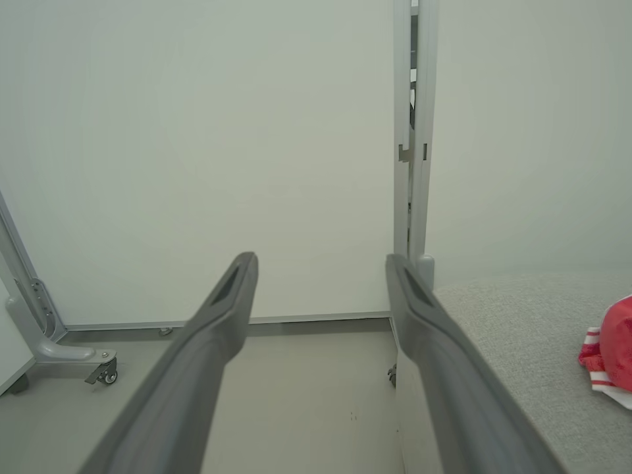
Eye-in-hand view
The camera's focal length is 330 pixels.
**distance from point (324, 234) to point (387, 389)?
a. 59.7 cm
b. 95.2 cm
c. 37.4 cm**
c

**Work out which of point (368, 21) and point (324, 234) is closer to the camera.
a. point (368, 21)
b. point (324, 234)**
a

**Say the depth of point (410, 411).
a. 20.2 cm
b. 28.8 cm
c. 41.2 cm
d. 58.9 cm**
c

